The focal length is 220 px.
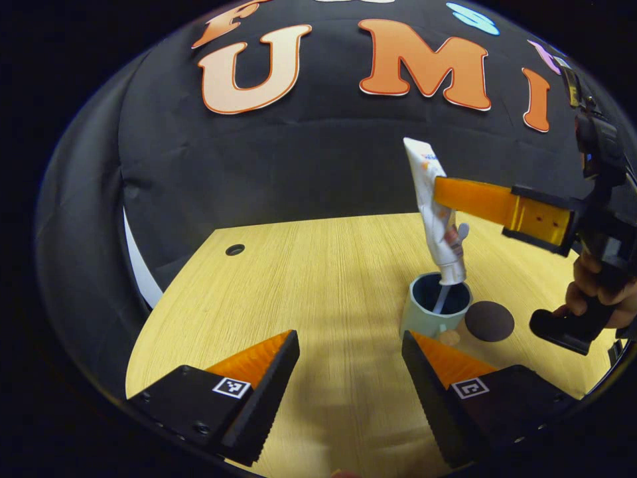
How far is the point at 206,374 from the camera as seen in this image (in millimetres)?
71

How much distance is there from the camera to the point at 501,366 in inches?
6.11

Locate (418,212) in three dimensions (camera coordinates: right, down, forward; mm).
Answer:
(310, -99, 609)

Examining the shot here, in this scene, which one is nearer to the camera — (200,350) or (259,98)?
(200,350)

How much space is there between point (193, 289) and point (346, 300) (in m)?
0.343

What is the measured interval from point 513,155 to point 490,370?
776mm

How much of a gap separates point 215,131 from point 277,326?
563mm

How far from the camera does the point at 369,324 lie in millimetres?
296

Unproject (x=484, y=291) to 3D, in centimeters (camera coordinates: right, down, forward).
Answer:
(30.2, 11.1, 29.3)

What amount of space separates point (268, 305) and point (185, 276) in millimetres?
272

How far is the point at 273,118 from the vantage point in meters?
0.455

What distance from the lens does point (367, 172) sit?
0.547m

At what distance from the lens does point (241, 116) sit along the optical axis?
447mm

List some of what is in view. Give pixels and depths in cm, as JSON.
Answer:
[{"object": "light wooden desktop", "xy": [312, 279], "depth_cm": 41.8}, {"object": "pale green round cup", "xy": [421, 317], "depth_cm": 19.7}, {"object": "white plastic toothpaste tube", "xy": [436, 212], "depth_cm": 19.2}, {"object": "dark round coaster", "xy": [490, 321], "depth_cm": 23.1}]

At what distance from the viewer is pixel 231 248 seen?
0.563m

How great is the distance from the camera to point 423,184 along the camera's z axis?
0.651 feet

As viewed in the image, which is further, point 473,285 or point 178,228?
point 178,228

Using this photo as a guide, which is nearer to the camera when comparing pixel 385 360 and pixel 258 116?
pixel 385 360
